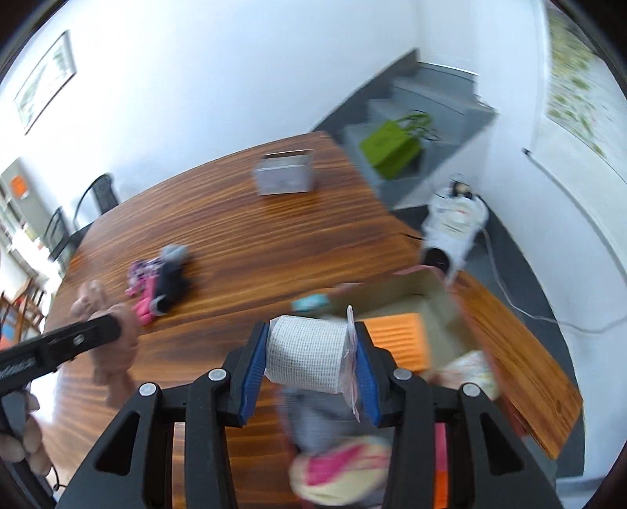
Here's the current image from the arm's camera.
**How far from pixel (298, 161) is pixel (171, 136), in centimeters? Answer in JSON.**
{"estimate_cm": 181.3}

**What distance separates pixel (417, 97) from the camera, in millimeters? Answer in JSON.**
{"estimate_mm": 1119}

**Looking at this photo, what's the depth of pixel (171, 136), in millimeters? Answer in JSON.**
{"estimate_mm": 1539}

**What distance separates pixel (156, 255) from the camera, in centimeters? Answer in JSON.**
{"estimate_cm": 42.2}

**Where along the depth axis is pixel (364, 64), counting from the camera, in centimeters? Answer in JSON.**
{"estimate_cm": 126.3}

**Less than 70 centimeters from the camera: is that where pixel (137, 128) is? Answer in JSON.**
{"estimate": false}

